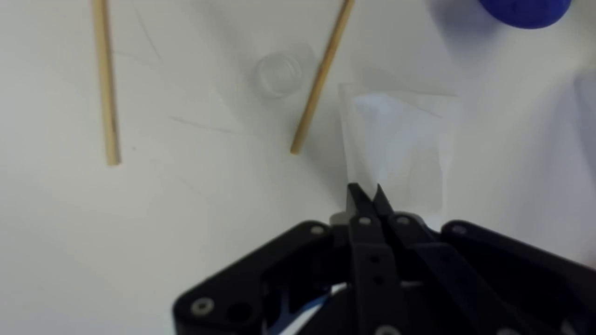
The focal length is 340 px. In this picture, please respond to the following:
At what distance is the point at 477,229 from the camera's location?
121mm

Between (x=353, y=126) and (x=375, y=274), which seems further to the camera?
(x=353, y=126)

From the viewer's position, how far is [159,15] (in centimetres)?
18.4

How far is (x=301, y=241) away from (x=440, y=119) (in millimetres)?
161

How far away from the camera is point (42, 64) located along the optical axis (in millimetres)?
179

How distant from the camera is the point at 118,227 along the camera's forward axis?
0.677 feet

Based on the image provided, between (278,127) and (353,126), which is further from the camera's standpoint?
(278,127)

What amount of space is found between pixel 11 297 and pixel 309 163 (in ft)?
0.644

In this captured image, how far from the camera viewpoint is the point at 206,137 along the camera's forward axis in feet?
0.668

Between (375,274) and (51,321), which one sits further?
(51,321)

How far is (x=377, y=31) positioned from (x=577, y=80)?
15.6cm

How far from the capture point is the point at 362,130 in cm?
16.7

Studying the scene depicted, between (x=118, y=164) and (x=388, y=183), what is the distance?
0.498 ft

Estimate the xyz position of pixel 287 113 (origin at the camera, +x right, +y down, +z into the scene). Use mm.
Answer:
(-7, -34, 210)

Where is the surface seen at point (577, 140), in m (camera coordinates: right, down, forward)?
(0.207, -0.022, 0.256)

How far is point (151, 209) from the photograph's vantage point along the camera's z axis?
0.681ft

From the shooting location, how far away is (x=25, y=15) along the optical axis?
0.173 meters
